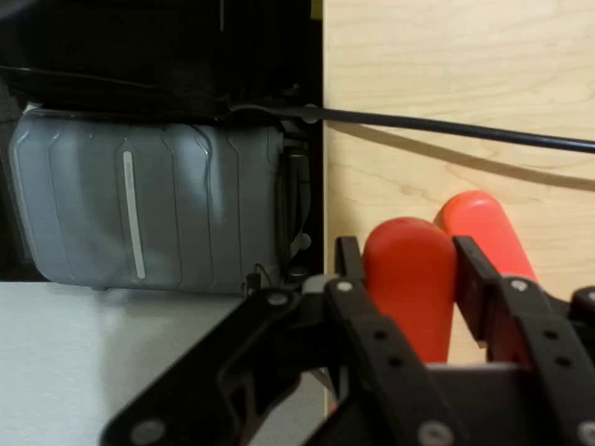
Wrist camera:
Question: How far off is pixel (61, 89) from whoever took this picture, in inches? A rough figure will do.
Answer: about 32 in

Question: How far off is pixel (409, 91) from whoever took this picture, in inches? A rough figure will do.
Answer: about 10 in

Question: How far off is pixel (79, 145) from whoever took this picture, in inches? A rough figure will do.
Answer: about 33 in

Question: How far off is pixel (123, 169) from whoever took this picture, in inches? A rough figure will do.
Answer: about 33 in

Question: How far off is pixel (59, 393) from whoever took this picture, in inches? A rough figure will do.
Answer: about 31 in

Question: How far off is pixel (23, 410) from whoever took this picture, in inches? A rough figure will do.
Answer: about 29 in

